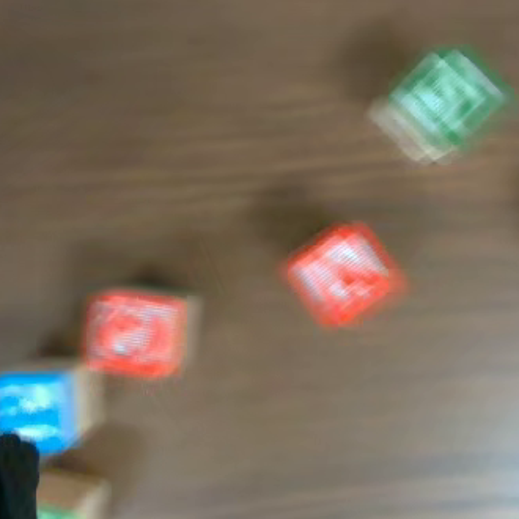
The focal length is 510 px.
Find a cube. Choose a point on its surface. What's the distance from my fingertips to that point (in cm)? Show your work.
Where the fingertips would meet: pixel (283, 458), depth ≈ 9.5 cm
Cube: pixel (433, 114), depth ≈ 19.3 cm
Forward = object depth - fingertip depth = 19.3 - 9.5 = 9.8 cm
Right of the fingertips ≈ 5.6 cm
Down from the fingertips ≈ -9.6 cm
Total distance = sqrt(forward^2 + right^2 + down^2) = sqrt(9.8^2 + 5.6^2 + (-9.6)^2) = 14.8 cm
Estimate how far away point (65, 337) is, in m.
0.229
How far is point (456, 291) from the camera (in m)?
0.227
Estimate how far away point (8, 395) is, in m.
0.199
